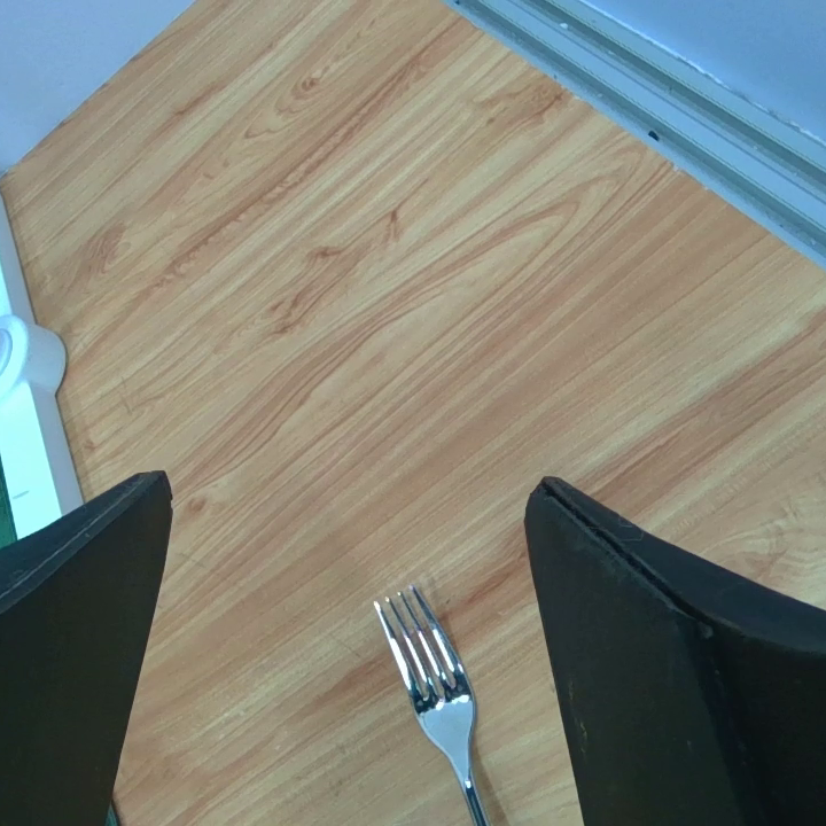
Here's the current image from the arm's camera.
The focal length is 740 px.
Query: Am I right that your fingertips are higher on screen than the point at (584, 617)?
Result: Yes.
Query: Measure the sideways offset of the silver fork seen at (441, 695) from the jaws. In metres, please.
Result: 0.035 m right.
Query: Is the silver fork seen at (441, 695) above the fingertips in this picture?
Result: No.
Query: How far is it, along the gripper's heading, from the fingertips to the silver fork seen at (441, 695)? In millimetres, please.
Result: 9 mm.
